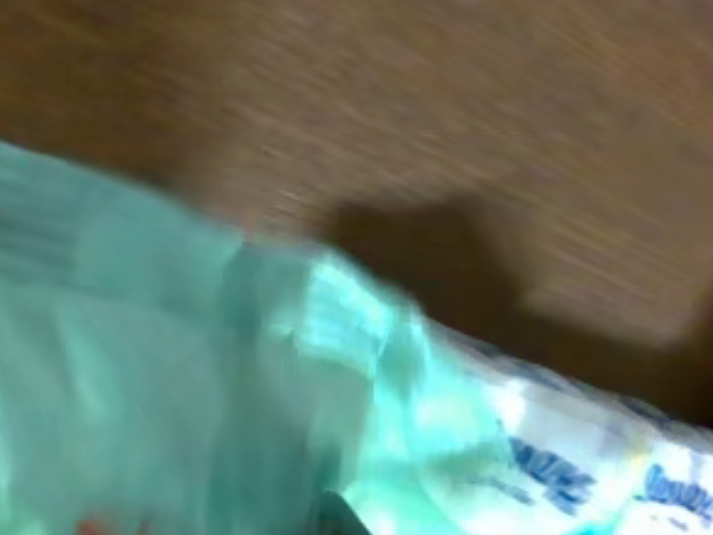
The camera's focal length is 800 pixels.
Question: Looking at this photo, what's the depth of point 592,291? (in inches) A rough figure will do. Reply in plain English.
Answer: From where the picture was taken, point 592,291 is about 7 in away.

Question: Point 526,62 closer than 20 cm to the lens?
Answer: Yes

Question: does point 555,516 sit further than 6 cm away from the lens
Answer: Yes

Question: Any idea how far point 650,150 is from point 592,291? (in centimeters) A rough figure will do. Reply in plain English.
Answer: distance from point 650,150 to point 592,291 is roughly 3 cm

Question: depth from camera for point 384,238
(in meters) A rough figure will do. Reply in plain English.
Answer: Point 384,238 has a depth from the camera of 0.16 m.

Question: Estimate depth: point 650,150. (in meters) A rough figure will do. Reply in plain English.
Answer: The estimated depth of point 650,150 from the camera is 0.18 m.

